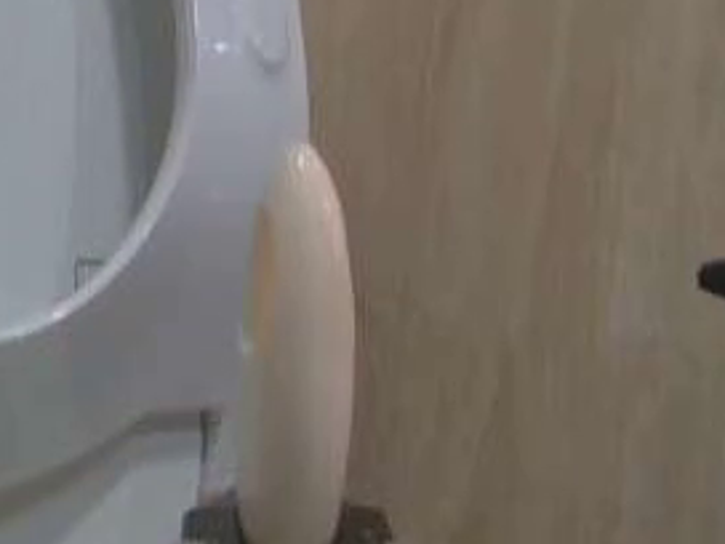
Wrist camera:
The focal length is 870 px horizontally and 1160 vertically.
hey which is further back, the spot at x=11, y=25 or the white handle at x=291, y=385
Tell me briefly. the spot at x=11, y=25
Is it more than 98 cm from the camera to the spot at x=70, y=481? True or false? false
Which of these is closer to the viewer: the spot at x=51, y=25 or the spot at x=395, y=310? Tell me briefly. Closer: the spot at x=51, y=25
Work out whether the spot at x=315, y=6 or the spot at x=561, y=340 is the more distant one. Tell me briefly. Probably the spot at x=315, y=6.
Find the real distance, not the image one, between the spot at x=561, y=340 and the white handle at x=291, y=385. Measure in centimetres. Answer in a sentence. They're about 58.4 cm apart.
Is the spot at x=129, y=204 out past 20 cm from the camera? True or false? true
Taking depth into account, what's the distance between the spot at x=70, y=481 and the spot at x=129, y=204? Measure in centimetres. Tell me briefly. Best guess: 10.9 cm.
